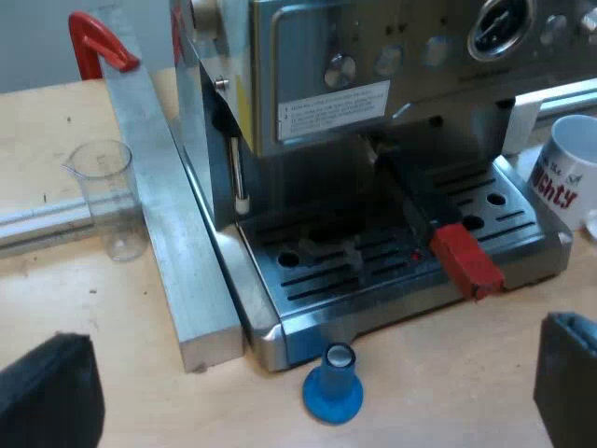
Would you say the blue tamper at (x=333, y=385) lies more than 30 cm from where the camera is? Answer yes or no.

yes

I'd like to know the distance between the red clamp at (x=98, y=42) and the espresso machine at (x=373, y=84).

49.7 cm

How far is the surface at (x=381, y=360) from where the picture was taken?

50.4 cm

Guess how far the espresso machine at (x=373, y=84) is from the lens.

32.7 cm

